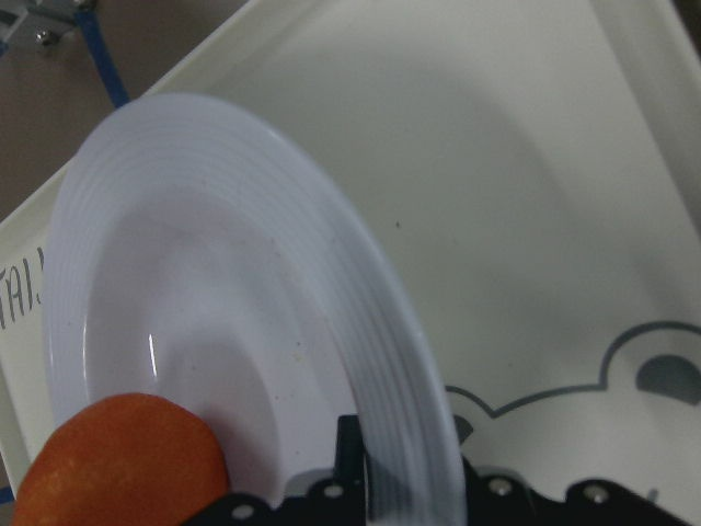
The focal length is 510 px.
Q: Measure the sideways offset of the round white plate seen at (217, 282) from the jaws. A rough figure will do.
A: Left 7 centimeters.
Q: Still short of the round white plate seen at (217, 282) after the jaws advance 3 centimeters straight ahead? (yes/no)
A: Yes.
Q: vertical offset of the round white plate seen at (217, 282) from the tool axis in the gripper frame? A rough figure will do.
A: Up 4 centimeters.
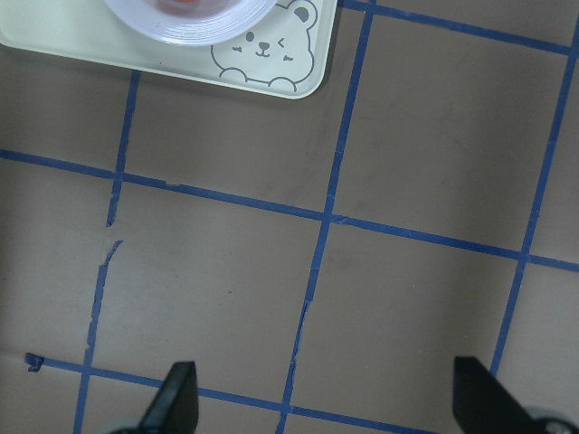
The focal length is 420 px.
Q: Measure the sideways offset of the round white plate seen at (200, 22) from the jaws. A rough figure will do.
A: Left 11 centimeters.
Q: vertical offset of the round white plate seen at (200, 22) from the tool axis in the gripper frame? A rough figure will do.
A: Up 24 centimeters.
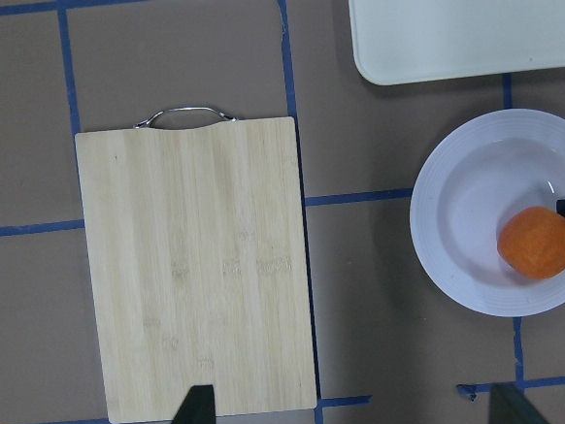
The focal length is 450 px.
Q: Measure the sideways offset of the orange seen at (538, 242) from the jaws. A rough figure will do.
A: Right 21 centimeters.
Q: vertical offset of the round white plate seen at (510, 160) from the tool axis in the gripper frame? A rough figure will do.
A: Up 10 centimeters.
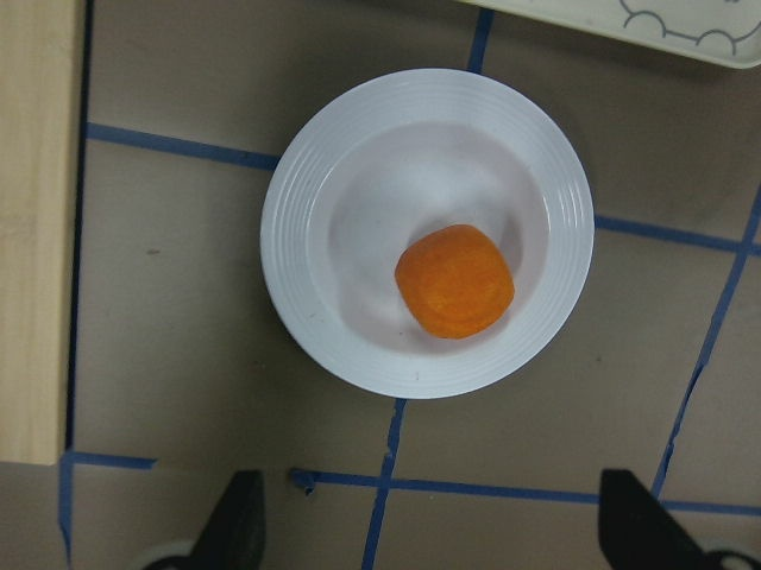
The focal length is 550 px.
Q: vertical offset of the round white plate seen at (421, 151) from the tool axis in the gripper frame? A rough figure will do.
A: Up 12 centimeters.
